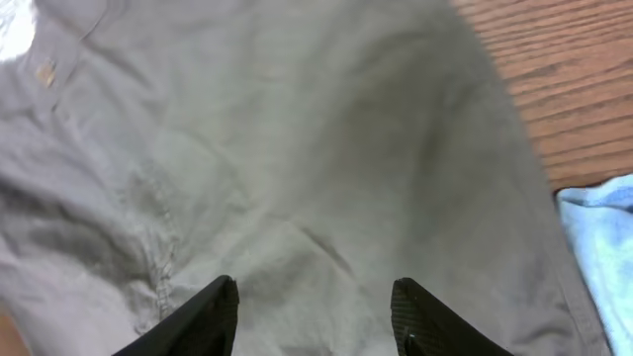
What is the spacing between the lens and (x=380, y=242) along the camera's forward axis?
0.236 metres

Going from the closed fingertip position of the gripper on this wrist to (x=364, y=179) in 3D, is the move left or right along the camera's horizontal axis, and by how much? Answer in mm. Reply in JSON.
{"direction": "right", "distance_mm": 35}

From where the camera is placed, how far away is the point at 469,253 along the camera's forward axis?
22.3 centimetres

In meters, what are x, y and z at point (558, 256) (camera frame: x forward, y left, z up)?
(0.208, -0.160, -0.053)

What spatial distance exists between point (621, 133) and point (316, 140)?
17.5 centimetres

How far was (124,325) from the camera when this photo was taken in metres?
0.338

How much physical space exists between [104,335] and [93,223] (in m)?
0.145

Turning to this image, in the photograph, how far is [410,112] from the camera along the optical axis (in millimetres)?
199

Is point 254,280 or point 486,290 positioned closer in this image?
point 486,290

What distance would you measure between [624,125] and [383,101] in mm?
131

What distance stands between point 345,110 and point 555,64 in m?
0.118

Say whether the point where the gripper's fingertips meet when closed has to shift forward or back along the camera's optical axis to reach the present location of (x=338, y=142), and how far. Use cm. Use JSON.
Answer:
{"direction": "forward", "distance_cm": 12.2}

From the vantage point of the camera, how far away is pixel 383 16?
184 millimetres

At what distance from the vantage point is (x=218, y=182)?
251 mm

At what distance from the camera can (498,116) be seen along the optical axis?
0.618ft

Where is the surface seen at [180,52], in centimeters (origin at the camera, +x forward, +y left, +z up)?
(22.1, 9.2, 8.6)

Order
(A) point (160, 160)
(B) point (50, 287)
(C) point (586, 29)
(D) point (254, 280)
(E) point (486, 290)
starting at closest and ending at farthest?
(C) point (586, 29), (E) point (486, 290), (A) point (160, 160), (D) point (254, 280), (B) point (50, 287)

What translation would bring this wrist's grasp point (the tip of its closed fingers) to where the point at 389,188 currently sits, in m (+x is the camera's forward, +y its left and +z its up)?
(0.125, -0.052, 0.027)

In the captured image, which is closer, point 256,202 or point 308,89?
point 308,89

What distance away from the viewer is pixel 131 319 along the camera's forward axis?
0.332m

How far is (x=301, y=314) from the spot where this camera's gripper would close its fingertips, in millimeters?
204

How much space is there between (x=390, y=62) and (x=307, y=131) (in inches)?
2.69

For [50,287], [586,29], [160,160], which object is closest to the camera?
[586,29]

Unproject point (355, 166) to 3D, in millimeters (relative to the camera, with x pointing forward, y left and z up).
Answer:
(220, -29, 7)

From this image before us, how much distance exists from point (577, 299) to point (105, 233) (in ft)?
1.260

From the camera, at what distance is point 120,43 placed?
0.229 metres
